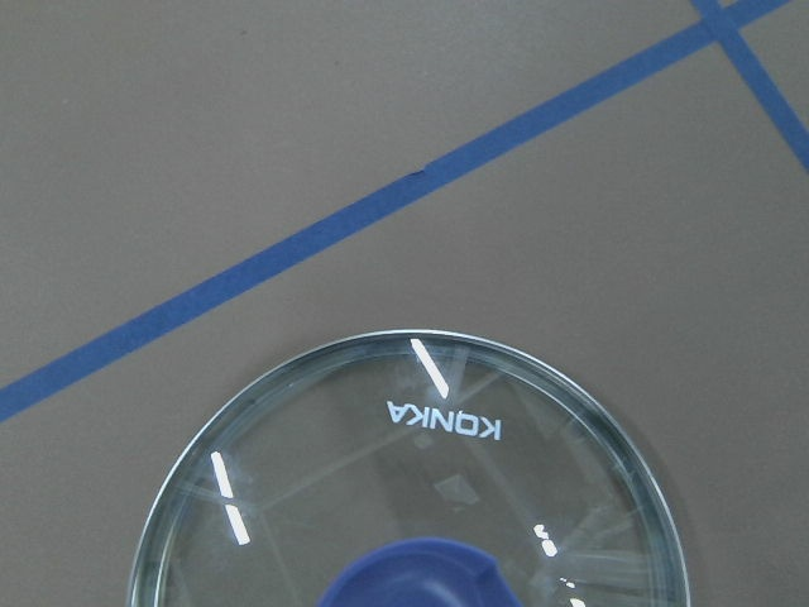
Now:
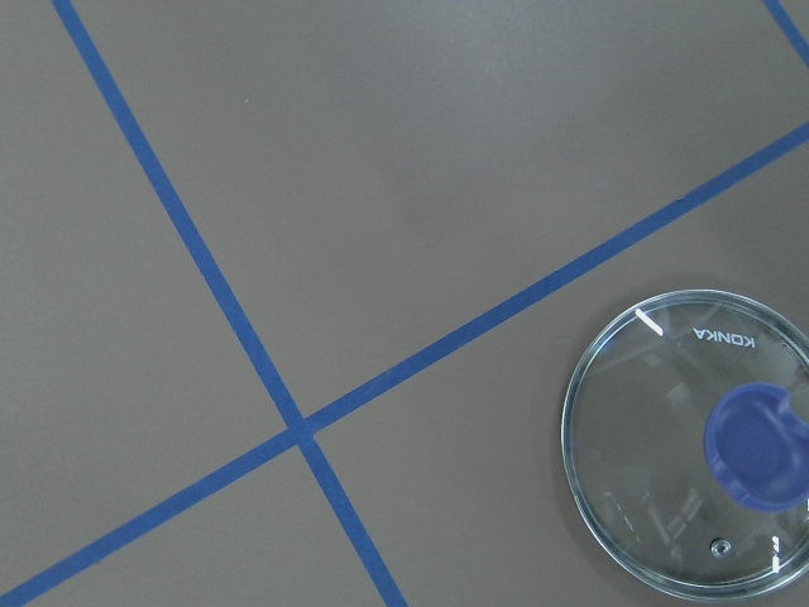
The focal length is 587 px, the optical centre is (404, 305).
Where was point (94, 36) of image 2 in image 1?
out of view
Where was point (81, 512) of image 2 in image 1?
out of view
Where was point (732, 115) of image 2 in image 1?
[530, 35]
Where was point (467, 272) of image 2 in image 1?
[40, 290]
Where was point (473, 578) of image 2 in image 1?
out of view
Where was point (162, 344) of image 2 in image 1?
out of view
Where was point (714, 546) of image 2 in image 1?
out of view
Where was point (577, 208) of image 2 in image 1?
[245, 183]
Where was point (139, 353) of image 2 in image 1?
out of view
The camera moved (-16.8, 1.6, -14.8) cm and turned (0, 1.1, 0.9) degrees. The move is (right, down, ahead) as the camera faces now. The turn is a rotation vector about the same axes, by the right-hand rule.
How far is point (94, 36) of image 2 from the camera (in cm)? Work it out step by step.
In image 1: out of view, so can't triangulate
Estimated depth: about 35.8 cm
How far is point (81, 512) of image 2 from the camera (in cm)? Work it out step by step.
In image 1: out of view, so can't triangulate
Estimated depth: about 31.7 cm
